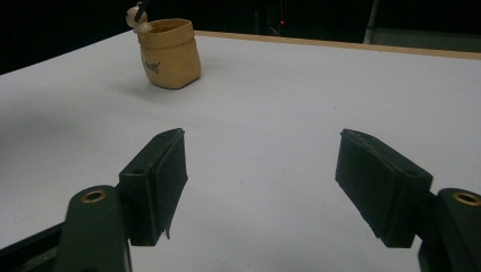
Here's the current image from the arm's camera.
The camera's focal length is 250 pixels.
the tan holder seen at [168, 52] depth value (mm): 311
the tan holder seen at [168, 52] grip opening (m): 0.07
